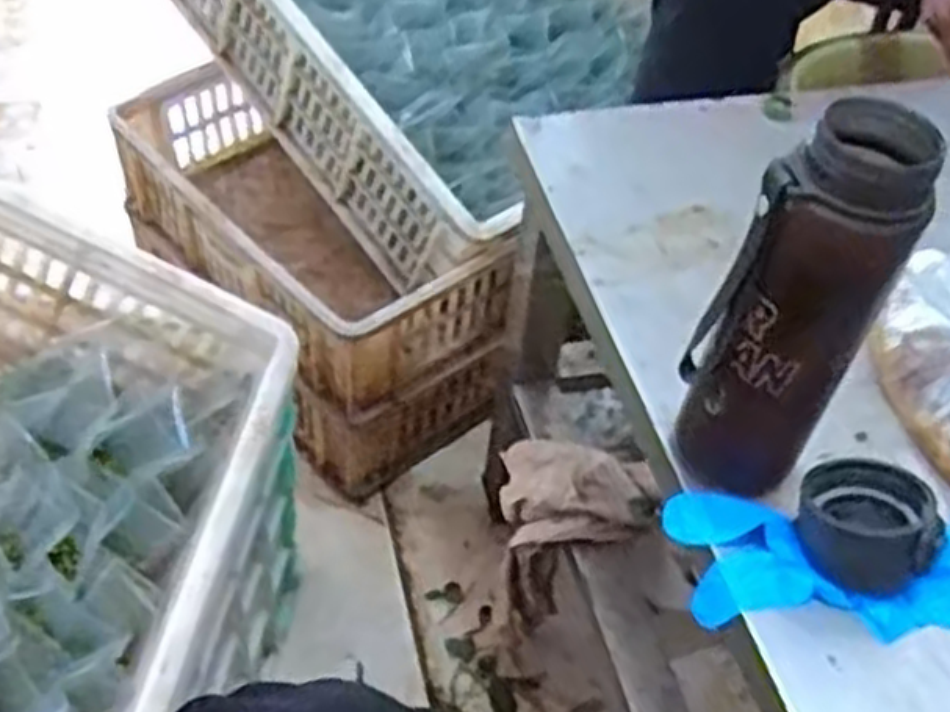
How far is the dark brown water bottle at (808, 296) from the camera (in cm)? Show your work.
Endpoints: (897, 105), (688, 482)
True size ≈ 19.4 cm
Size in the image = √((897 − 688)² + (482 − 105)²) = 431 px
Focal length ≈ 1100 px
Distance from the camera = focal length × true size / size in the image = 1100 × 19.4 / 431 = 49.5 cm
